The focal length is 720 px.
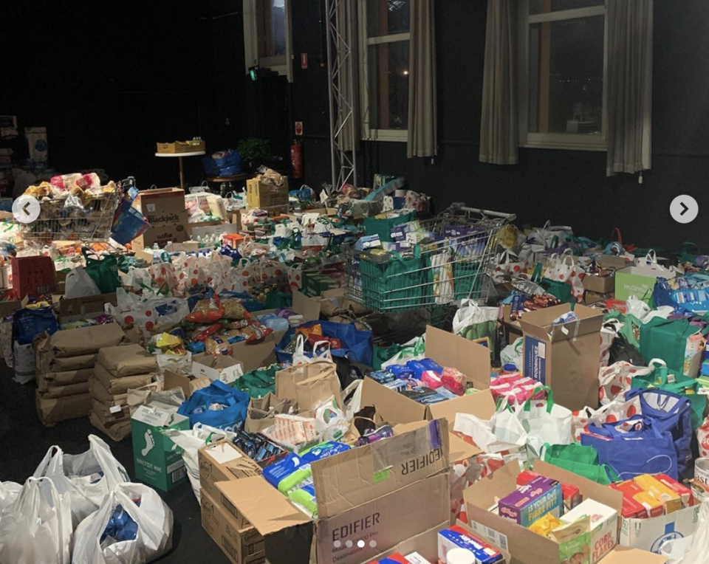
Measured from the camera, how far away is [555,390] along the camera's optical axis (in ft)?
11.1

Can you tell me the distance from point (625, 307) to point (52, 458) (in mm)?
3277

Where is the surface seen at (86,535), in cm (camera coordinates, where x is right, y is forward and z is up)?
(-92, 250, -87)

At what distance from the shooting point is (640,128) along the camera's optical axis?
5.57 meters

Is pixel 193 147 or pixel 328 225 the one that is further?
pixel 193 147

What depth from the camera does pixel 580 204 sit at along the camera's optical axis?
633 cm

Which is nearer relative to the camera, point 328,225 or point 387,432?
point 387,432

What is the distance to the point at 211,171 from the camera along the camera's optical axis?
10.4m

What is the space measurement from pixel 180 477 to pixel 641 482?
6.24ft

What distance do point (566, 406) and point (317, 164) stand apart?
22.4ft

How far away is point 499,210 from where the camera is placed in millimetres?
7145

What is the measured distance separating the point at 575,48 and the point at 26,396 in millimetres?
5154

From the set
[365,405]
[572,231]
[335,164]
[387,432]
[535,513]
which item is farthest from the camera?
[335,164]

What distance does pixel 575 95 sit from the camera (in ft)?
21.1

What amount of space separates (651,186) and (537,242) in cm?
99

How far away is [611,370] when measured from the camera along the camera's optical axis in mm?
3516

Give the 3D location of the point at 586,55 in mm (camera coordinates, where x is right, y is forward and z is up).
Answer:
(2000, 6258, 1956)

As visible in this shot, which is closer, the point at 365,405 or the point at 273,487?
the point at 273,487

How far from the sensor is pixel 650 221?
5820 mm

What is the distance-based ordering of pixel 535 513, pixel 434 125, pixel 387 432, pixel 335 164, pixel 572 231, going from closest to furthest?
pixel 535 513 < pixel 387 432 < pixel 572 231 < pixel 434 125 < pixel 335 164

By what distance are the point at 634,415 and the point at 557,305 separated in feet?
3.03

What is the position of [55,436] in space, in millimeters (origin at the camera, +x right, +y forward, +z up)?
(-1551, 3762, -803)

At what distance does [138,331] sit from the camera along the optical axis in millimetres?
4344
